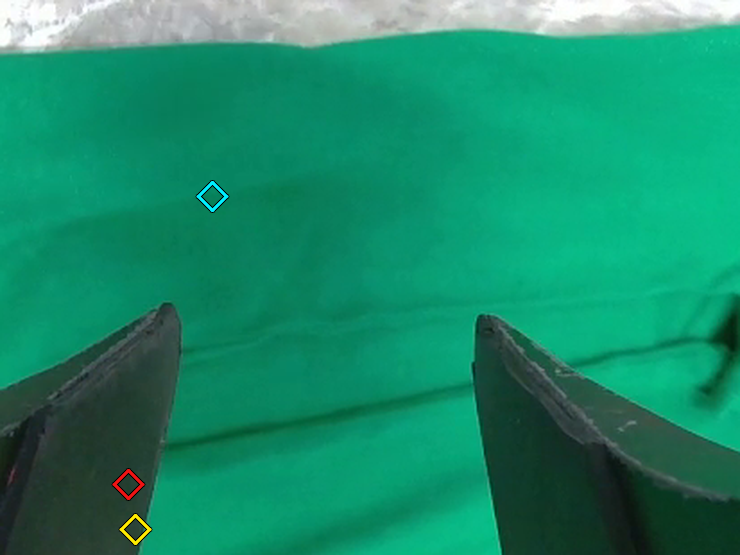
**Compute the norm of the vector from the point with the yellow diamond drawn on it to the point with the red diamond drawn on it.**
0.011 metres.

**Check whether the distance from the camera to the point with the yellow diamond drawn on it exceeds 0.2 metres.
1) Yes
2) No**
2) No

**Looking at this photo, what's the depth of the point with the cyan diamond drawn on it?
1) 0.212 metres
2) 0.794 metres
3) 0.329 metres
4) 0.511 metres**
1) 0.212 metres

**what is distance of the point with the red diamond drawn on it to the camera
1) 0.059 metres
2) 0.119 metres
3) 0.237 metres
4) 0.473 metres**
2) 0.119 metres

